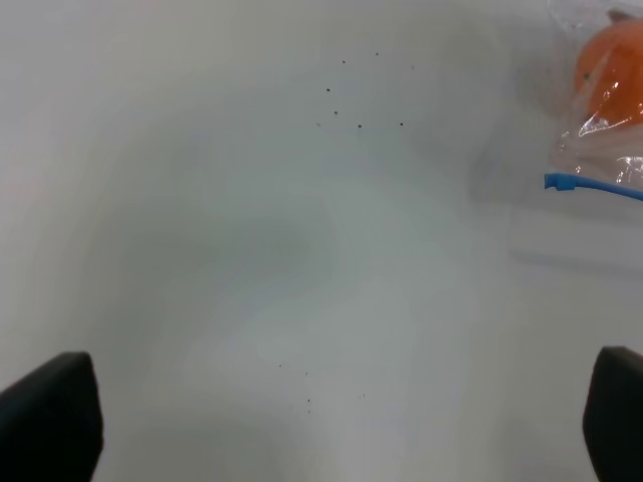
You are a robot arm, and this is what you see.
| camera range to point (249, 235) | 33.8 cm |
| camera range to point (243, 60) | 40.3 cm |
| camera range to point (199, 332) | 31.0 cm |
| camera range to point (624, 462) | 11.0 cm |
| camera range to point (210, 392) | 29.6 cm |
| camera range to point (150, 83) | 39.0 cm |
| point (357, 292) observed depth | 32.3 cm |
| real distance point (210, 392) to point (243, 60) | 22.0 cm |
